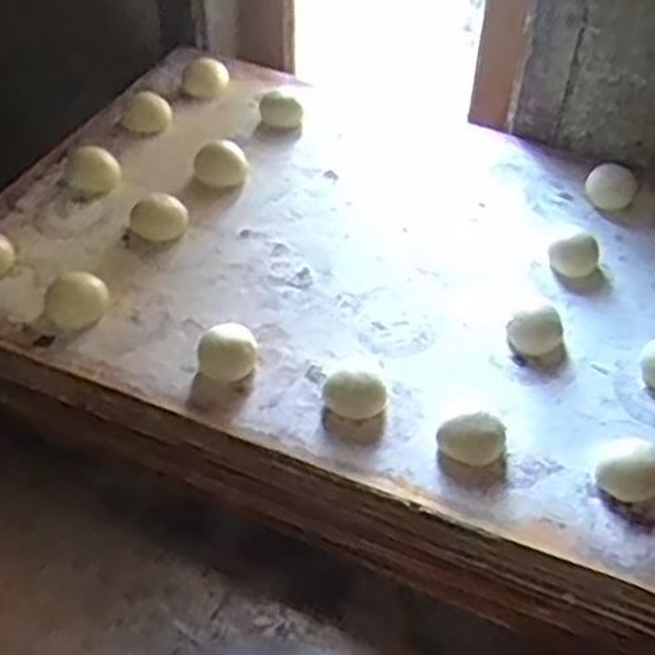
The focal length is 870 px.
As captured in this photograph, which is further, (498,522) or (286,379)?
(286,379)

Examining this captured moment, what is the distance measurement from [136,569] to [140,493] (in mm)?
60

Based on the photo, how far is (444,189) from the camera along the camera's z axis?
0.780 metres

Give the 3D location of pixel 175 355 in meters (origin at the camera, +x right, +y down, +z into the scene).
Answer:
(-0.109, 0.020, 0.638)

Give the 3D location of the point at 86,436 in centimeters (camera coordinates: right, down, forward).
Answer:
(-17.6, 8.1, 65.7)

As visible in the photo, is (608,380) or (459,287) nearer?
(608,380)

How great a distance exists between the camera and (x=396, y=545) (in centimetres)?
57.7

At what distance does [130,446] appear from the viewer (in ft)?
2.111

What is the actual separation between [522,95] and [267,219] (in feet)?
0.917

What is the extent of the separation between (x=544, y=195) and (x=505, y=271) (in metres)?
0.113

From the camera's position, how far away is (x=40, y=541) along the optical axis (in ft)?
2.031

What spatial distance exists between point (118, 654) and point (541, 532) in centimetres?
27.9

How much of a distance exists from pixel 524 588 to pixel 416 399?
0.145m

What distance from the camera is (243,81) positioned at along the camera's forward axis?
91.0cm

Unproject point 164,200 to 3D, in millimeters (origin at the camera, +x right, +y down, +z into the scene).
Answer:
(-133, -104, 730)

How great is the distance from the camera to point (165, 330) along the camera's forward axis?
0.655 meters

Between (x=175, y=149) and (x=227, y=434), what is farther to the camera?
(x=175, y=149)

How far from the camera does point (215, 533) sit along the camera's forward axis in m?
0.624

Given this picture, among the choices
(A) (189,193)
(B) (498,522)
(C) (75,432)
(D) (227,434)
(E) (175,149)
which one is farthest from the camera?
(E) (175,149)

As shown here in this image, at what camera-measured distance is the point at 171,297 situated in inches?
26.75

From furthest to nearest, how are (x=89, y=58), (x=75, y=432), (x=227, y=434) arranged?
(x=89, y=58) → (x=75, y=432) → (x=227, y=434)

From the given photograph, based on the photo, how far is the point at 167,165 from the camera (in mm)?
839

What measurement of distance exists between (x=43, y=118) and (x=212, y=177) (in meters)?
0.520
